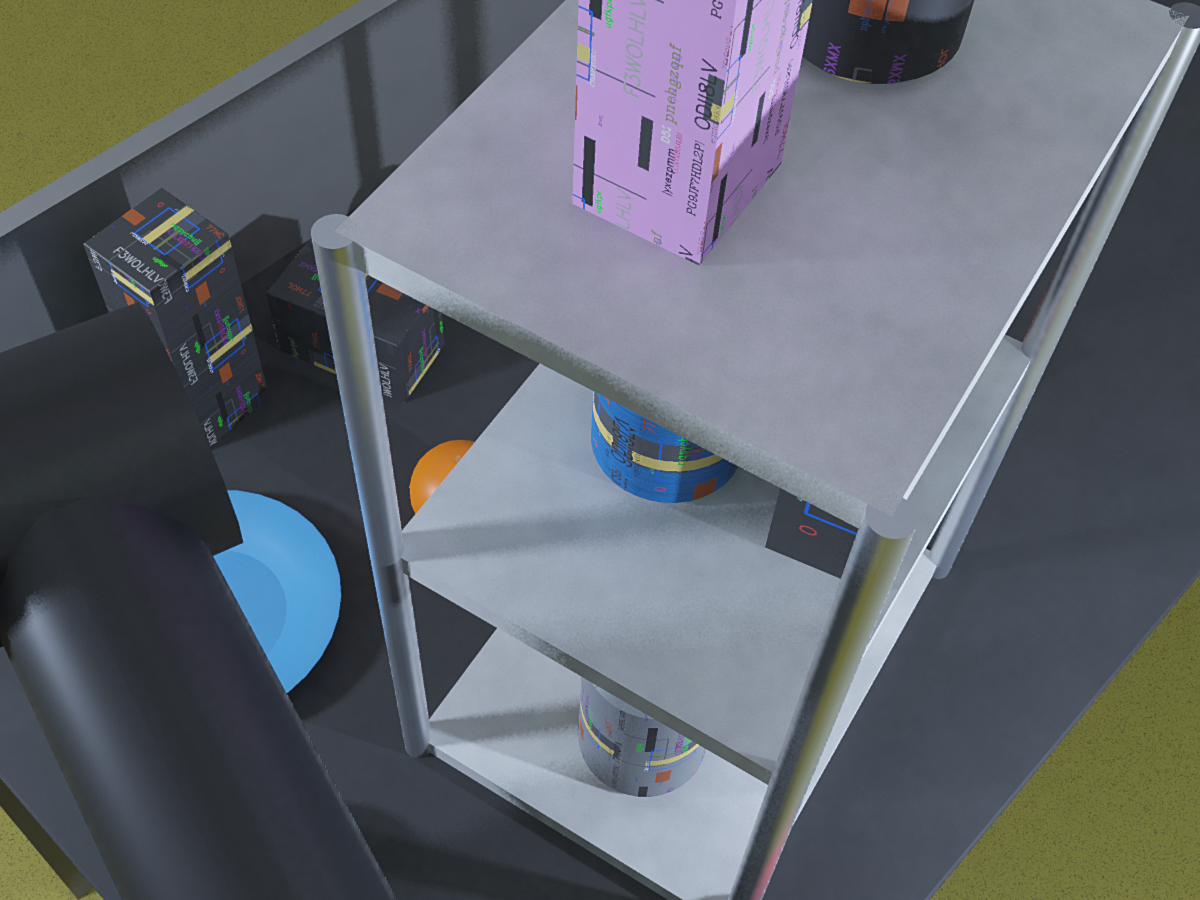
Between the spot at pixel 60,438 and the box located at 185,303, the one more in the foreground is the spot at pixel 60,438.
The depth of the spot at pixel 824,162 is 624 millimetres.
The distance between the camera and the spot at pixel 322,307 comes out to 1148 millimetres.
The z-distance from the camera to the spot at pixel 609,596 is 789 millimetres.
